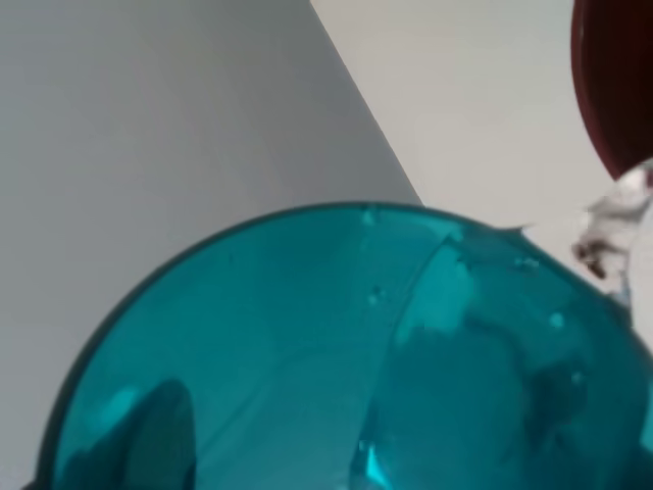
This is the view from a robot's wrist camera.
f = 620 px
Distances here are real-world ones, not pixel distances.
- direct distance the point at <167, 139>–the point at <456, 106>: 0.170 metres.
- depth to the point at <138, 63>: 0.374 metres.
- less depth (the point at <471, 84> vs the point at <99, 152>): The point at <471, 84>.
